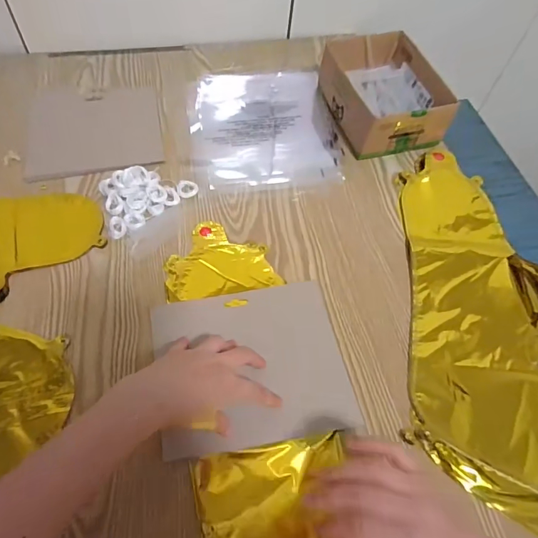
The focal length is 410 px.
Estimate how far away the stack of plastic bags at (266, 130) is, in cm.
60.4
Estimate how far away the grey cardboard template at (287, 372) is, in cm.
42.5
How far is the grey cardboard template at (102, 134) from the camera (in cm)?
60.4
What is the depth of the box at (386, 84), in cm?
58.6
